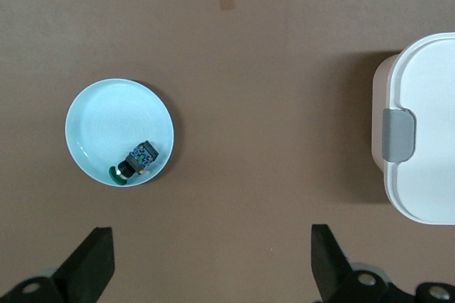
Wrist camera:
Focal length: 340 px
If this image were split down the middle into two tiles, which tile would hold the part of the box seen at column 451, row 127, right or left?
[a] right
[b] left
[a] right
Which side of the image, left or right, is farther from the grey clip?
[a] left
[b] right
[a] left
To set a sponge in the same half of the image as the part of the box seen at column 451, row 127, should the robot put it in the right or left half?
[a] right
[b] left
[a] right
